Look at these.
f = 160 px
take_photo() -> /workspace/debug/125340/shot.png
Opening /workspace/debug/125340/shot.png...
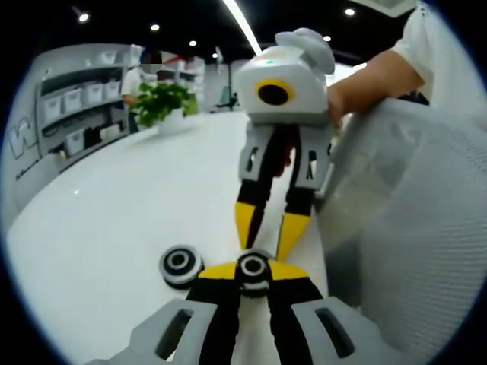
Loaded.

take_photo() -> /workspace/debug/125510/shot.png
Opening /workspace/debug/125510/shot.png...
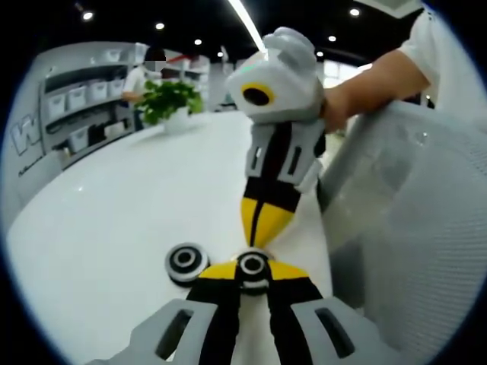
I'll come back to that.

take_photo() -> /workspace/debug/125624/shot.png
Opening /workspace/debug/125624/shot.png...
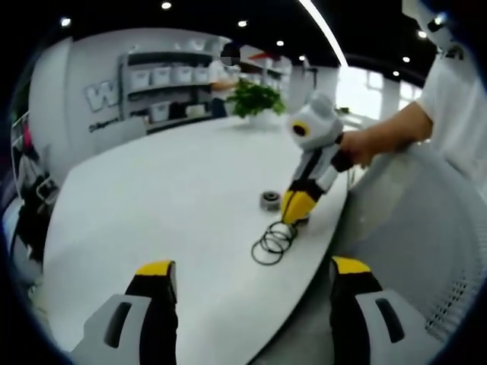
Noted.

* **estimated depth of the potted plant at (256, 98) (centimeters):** 81.9
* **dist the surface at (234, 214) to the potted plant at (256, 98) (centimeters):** 77.2
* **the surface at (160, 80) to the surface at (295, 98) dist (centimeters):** 412.1
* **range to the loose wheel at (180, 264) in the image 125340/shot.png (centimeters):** 11.8
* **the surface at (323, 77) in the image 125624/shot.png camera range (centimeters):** 381.5
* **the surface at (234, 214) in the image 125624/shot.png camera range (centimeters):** 28.4
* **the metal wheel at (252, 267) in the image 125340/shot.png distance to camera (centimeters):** 12.3
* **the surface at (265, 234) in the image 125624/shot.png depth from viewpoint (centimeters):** 24.0
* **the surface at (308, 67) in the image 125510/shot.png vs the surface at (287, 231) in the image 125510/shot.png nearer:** surface at (308, 67) in the image 125510/shot.png
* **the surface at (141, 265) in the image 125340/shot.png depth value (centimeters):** 13.0
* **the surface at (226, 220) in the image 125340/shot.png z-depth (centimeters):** 19.9
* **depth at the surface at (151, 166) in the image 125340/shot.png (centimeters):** 36.6
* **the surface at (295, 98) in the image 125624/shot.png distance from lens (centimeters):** 442.0
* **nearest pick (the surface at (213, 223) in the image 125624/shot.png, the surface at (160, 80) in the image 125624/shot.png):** surface at (213, 223) in the image 125624/shot.png
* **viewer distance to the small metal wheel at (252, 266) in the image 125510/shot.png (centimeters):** 12.2
